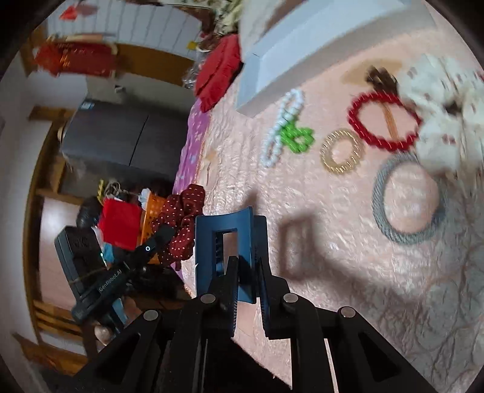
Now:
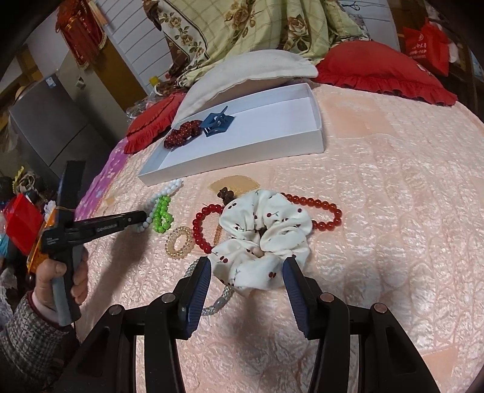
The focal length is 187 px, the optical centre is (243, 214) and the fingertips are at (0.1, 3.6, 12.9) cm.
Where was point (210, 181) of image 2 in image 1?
[337, 76]
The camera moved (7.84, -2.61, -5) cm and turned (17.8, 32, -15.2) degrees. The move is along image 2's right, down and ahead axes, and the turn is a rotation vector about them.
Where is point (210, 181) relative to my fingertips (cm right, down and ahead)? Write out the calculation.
In image 1: (337, 76)
Lens distortion: too large to triangulate
Estimated depth ≈ 26.2 cm
Right of the camera ≈ -4.7 cm
Down from the camera ≈ -4.8 cm
Offset = (right, down, depth) - fingertips = (-4.7, -4.8, 26.2) - (0.1, 3.6, 12.9) = (-4.8, -8.4, 13.3) cm
Between the fingers? no
